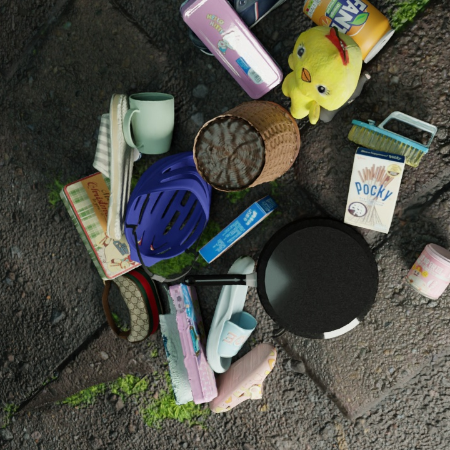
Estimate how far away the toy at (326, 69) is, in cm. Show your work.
Opposite edges: (316, 26), (315, 124)
Physical size across the line of sight ≈ 16.1 cm
Apparent size = √((316 − 315)² + (124 − 26)²) = 98 px
Focal length ≈ 570 px
Distance = focal length × physical size / apparent size = 570 × 16.1 / 98 = 93.6 cm
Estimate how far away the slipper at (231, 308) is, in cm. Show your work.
Opposite edges: (249, 256), (216, 373)
Physical size across the line of sight ≈ 23.6 cm
Apparent size = √((249 − 216)² + (373 − 256)²) = 122 px
Distance = focal length × physical size / apparent size = 570 × 23.6 / 122 = 110.3 cm
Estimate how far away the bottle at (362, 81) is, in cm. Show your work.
Opposite edges: (320, 120), (370, 75)
Physical size across the line of sight ≈ 11.6 cm
Apparent size = √((370 − 320)² + (120 − 75)²) = 67 px
Distance = focal length × physical size / apparent size = 570 × 11.6 / 67 = 98.7 cm
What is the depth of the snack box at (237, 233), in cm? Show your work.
Opposite edges: (203, 258), (273, 199)
Physical size across the line of sight ≈ 17.3 cm
Apparent size = √((273 − 203)² + (258 − 199)²) = 92 px
Distance = focal length × physical size / apparent size = 570 × 17.3 / 92 = 107.2 cm
